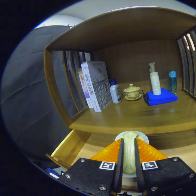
Prompt: If you measured from the camera, would the countertop at [142, 114] or the surface at [163, 68] be closer?
Response: the countertop at [142, 114]

Prompt: From the camera, how far is the surface at [178, 103]?
Response: 23.6 centimeters

Prompt: depth from camera for the surface at [151, 117]
Response: 23.3 centimeters

Prompt: i need the depth for the surface at [129, 82]
Response: 48.2 centimeters

Prompt: I want the one farther from the camera, the surface at [60, 92] or the surface at [108, 157].
Response: the surface at [60, 92]

Prompt: So how far away from us is the surface at [57, 103] in this picture?
Response: 31.7 centimeters

